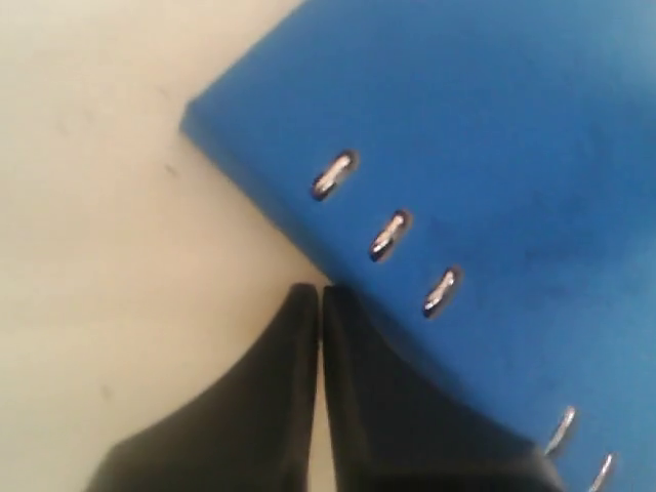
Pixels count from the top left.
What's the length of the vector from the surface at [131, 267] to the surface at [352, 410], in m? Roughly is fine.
0.07 m.
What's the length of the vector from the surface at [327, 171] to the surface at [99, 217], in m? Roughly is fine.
0.05 m.
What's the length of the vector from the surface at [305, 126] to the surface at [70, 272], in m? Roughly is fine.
0.06 m.
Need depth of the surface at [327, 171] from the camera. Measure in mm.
121 mm.
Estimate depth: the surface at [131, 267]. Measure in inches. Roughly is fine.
4 in.
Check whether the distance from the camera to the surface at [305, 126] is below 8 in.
Yes.
